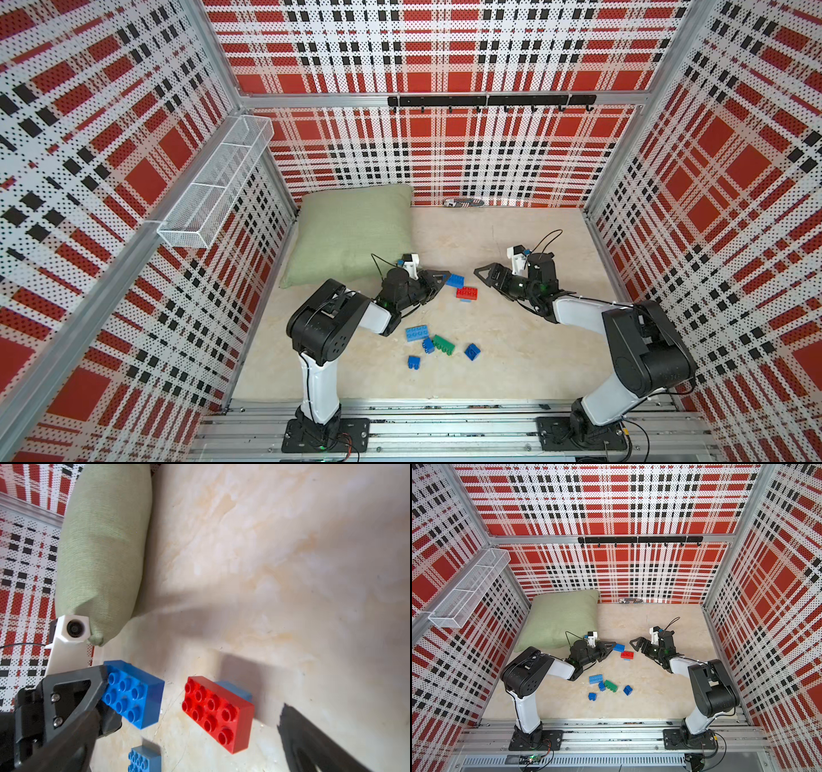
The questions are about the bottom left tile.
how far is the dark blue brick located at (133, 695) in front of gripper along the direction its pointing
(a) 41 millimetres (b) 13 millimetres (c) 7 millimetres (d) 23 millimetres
a

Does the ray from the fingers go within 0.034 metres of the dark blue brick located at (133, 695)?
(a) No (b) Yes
a

